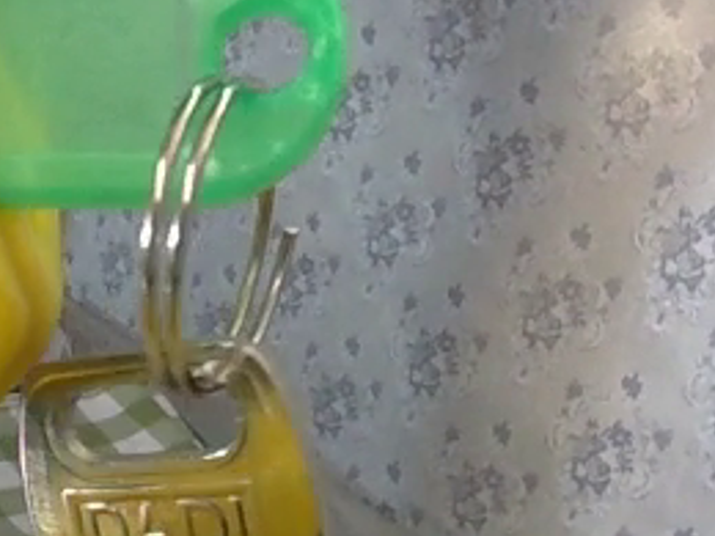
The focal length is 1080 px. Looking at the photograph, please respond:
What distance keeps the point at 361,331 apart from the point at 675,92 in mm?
245

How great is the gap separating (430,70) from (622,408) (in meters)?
0.229

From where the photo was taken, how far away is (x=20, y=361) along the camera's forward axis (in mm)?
74

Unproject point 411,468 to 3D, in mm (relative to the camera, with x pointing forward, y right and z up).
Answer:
(714, 33, -131)

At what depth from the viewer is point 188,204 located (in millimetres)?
75

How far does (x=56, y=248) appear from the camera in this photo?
8.3 cm

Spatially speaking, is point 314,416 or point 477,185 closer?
point 477,185

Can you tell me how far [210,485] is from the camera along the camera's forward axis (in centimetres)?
8.4

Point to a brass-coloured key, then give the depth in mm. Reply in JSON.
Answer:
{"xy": [174, 529], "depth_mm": 85}

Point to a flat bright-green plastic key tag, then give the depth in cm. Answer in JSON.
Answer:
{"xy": [108, 50], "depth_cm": 7.6}

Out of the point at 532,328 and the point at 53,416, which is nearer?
the point at 53,416

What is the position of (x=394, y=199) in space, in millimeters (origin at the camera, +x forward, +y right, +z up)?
(700, 21, 43)

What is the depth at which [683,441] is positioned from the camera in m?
0.612

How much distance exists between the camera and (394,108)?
693mm

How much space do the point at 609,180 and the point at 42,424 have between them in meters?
0.563

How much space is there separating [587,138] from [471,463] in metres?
0.210

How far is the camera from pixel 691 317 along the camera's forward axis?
0.604 meters

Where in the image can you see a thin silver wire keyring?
(207, 257)

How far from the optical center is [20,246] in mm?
76
